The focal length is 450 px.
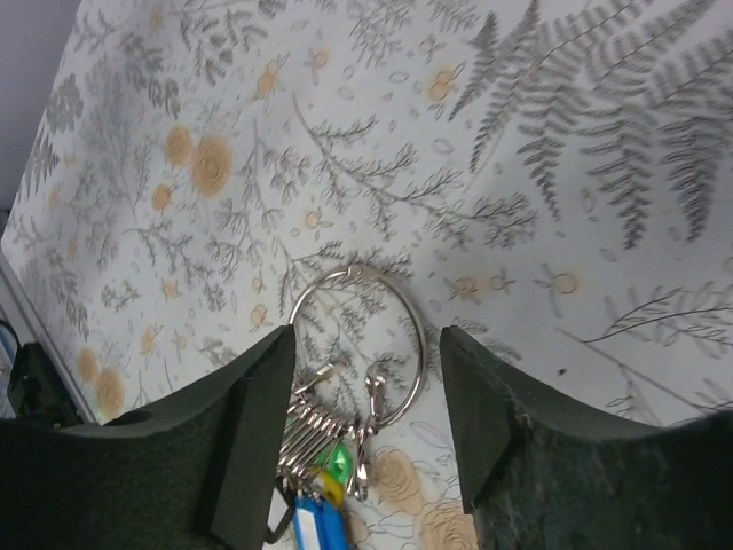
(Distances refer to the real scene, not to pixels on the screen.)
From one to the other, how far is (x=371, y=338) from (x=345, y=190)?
0.078m

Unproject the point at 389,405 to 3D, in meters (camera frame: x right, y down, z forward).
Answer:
(0.010, 0.061, 0.220)

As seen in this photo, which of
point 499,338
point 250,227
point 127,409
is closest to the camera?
point 499,338

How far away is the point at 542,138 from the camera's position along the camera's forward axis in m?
0.185

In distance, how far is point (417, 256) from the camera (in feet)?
0.703

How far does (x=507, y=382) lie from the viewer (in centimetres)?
9.5

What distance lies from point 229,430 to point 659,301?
0.155 m

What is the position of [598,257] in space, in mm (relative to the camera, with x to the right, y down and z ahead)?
(89, -9, 174)

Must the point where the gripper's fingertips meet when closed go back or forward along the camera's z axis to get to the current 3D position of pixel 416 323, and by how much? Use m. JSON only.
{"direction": "forward", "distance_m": 0.063}

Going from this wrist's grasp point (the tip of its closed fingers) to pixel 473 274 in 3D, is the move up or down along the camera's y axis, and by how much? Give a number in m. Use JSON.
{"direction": "up", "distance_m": 0.021}

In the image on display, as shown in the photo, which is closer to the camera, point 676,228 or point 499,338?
point 676,228

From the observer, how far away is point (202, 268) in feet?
0.971

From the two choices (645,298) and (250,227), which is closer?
(645,298)

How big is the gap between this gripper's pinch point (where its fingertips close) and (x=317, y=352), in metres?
0.101

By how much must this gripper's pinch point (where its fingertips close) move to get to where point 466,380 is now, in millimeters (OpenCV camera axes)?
(25, 7, -34)

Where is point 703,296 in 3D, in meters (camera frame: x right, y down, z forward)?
(0.117, 0.006, 0.156)

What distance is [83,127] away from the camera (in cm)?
38.3

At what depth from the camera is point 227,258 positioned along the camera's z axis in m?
0.284

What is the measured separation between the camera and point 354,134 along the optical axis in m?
0.235

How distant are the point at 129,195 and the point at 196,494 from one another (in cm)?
33.2

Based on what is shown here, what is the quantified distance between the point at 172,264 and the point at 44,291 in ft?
0.639

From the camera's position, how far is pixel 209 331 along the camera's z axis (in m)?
0.291

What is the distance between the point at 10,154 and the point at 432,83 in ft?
1.663

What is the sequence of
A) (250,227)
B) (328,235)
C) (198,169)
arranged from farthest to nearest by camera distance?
(198,169) > (250,227) > (328,235)

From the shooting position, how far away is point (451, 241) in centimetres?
20.5

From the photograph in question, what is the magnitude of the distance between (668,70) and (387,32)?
0.421 ft

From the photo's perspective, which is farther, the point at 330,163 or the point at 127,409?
the point at 127,409
